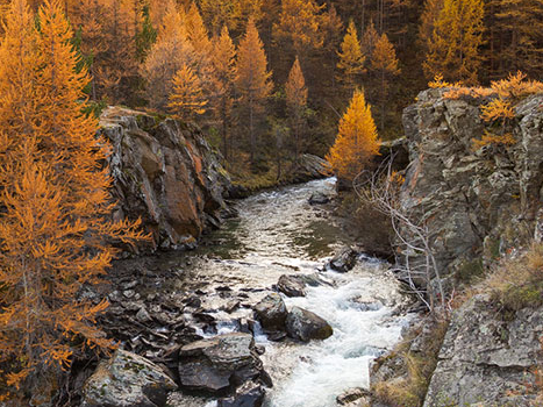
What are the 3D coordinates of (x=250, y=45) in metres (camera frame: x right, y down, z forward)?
(-2.22, -15.95, 49.29)

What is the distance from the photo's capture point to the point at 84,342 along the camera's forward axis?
16.9 metres

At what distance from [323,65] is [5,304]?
4876 centimetres

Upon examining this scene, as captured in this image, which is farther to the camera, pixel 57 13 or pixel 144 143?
pixel 144 143

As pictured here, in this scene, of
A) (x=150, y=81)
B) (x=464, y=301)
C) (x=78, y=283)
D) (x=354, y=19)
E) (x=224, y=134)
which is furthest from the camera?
(x=354, y=19)

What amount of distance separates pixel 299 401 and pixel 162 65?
32.0m

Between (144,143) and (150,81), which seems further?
(150,81)

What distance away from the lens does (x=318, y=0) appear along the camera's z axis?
2500 inches

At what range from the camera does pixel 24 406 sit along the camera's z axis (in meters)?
14.9

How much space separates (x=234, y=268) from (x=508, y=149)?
14543 millimetres

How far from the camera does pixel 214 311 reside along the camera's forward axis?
21639 millimetres

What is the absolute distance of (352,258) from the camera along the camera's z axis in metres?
27.6

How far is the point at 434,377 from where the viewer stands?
1038 cm

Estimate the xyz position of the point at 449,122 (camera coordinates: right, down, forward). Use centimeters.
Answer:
(707, -330, 2084)

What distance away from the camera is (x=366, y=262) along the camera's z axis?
2774cm

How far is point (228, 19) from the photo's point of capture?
184ft

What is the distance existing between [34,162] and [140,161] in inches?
559

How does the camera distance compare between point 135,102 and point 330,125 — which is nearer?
point 135,102

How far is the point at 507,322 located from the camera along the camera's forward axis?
32.8ft

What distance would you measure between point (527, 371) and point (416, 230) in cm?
429

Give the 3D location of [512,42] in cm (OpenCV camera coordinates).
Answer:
(1958, -1336, 4286)

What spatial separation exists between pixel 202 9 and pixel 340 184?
29423mm

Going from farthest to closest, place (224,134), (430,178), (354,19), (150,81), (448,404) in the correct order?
(354,19), (224,134), (150,81), (430,178), (448,404)
